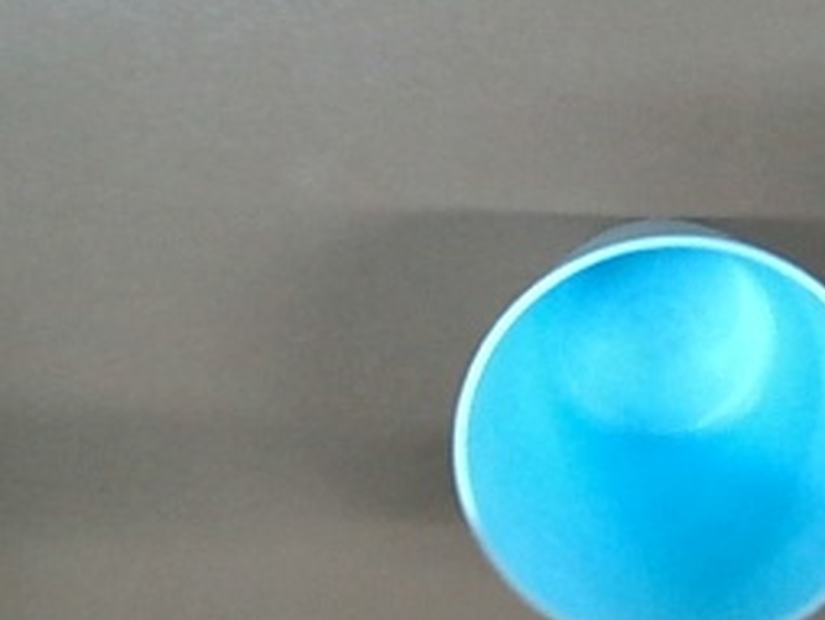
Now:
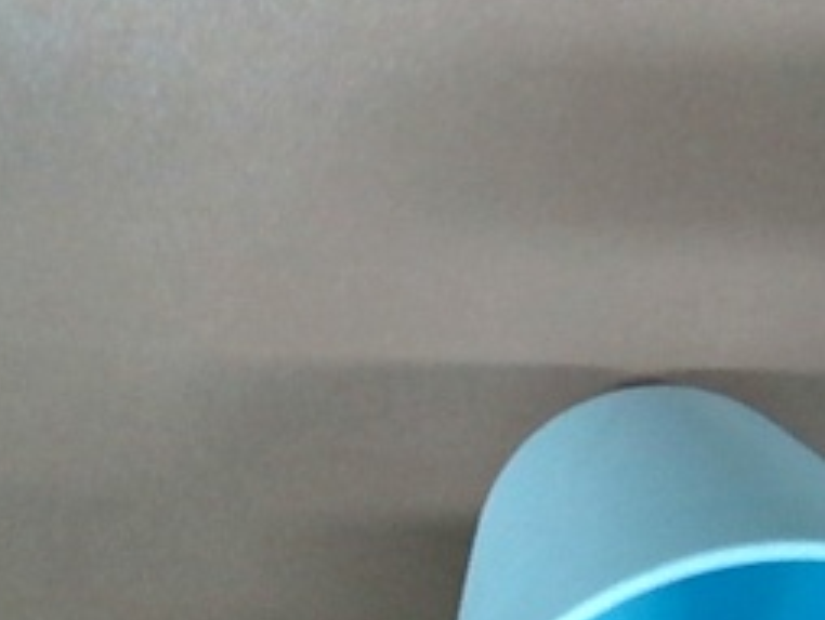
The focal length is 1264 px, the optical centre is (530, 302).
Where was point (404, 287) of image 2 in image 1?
[496, 109]
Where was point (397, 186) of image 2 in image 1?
[492, 33]
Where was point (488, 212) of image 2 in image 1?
[559, 53]
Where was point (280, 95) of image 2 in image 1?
out of view
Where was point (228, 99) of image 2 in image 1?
out of view
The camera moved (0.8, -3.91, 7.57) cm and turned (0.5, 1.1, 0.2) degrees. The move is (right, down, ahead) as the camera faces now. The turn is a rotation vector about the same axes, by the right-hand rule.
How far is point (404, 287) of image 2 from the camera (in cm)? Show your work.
Same point in image 1: (496, 109)
Lens distortion: small
Corrected for the turn = (496, 109) rotated by (-0.5, -1.1, -0.2) degrees = (471, 120)
Parallax in y = 120 - 287 = -167 px
Pixels from centre = 120 - 302 = -182 px
Depth = (focal length × move down - pixels from centre × move ahead) / parallax = (1264 × (-3.91) - (-182) × 7.57) / (-167) = (-4942.24 - (-1377.74)) / (-167) = -3564.5 / (-167) = 21.3 cm
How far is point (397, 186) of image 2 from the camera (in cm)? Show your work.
Same point in image 1: (492, 33)
Lens distortion: small
Corrected for the turn = (492, 33) rotated by (-0.5, -1.1, -0.2) degrees = (467, 44)
Parallax in y = 44 - 186 = -142 px
Pixels from centre = 44 - 302 = -258 px
Depth = (focal length × move down - pixels from centre × move ahead) / parallax = (1264 × (-3.91) - (-258) × 7.57) / (-142) = (-4942.24 - (-1953.06)) / (-142) = -2989.18 / (-142) = 21.1 cm
